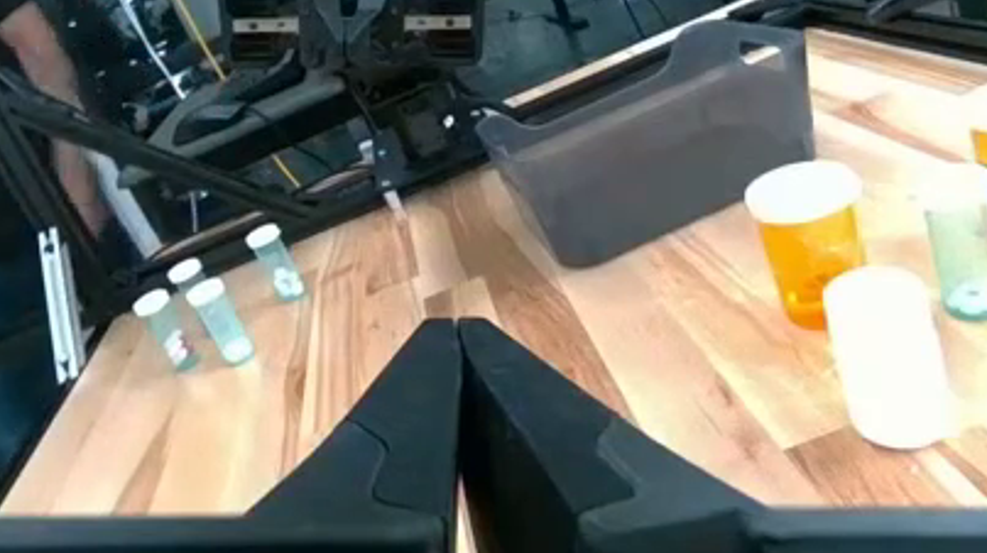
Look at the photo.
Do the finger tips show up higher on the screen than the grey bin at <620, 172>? no
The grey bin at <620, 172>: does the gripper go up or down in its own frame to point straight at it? down
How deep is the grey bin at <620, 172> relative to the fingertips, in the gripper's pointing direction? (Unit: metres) 0.351 metres
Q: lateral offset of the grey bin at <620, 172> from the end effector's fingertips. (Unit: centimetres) 12.4 centimetres right
